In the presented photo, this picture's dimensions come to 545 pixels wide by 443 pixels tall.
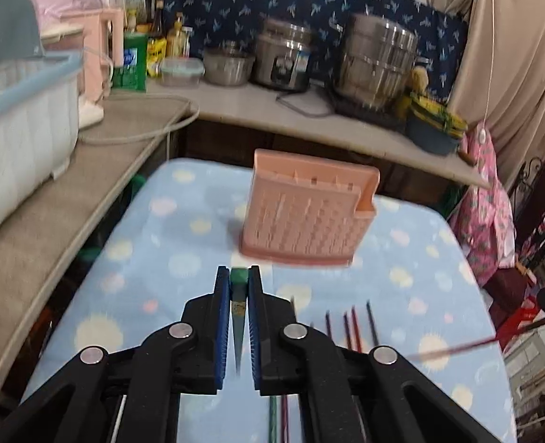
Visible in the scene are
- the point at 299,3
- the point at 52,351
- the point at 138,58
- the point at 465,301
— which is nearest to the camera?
the point at 52,351

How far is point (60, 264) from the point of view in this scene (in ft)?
0.879

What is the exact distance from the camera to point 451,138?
32.67 inches

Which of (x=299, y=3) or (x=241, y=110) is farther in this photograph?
(x=299, y=3)

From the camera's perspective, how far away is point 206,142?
2.931 feet

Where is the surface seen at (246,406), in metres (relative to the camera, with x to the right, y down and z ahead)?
(-0.022, 0.201, 0.269)

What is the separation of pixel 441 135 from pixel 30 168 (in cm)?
106.4

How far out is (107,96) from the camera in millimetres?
631

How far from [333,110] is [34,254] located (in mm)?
951

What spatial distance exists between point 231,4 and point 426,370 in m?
1.359

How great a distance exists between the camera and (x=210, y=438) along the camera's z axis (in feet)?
0.766

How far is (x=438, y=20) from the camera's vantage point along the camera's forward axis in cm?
91.7

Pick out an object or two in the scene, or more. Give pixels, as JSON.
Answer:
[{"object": "green chopstick", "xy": [239, 284]}]

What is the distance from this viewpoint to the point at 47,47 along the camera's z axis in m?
0.346

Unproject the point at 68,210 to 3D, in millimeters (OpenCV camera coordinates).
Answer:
(-278, -10, 329)

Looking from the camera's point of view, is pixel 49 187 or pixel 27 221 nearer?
pixel 27 221

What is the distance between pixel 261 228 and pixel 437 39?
1.251m

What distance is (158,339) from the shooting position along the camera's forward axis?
0.068 metres
